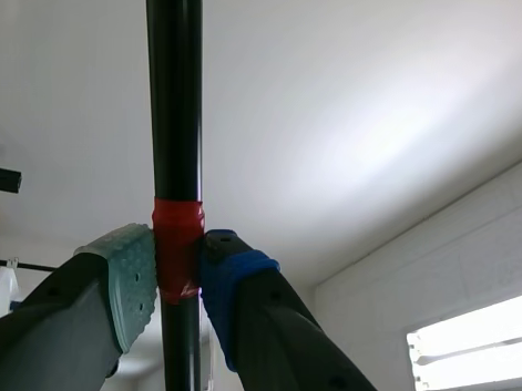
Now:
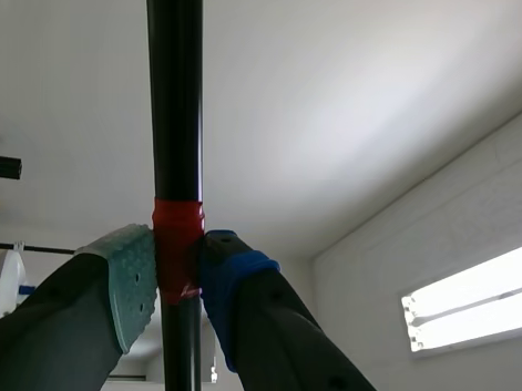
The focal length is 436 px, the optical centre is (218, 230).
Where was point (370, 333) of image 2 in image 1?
[372, 369]
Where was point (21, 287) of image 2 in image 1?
[13, 303]
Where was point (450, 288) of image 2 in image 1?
[459, 328]
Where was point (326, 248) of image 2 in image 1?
[328, 277]
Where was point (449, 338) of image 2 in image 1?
[456, 380]
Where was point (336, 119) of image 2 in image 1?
[348, 147]
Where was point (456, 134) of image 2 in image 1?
[470, 169]
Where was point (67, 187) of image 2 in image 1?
[66, 203]
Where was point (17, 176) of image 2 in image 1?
[15, 190]
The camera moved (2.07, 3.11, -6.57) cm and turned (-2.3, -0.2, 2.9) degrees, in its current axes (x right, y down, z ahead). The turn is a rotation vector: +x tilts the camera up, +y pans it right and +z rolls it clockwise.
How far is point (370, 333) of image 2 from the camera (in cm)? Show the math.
In image 1: (372, 369)
Lens distortion: small
Corrected for the turn = (372, 369) rotated by (2.3, 0.2, -2.9) degrees = (378, 342)
Shift in y = 342 − 333 = 9 px, too small to triangulate
Depth by eye ≈ 231.7 cm
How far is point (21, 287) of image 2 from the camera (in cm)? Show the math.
In image 1: (13, 303)
Lens distortion: small
Corrected for the turn = (13, 303) rotated by (2.3, 0.2, -2.9) degrees = (20, 295)
Shift in y = 295 − 287 = 8 px, too small to triangulate
Depth by eye ≈ 222.3 cm
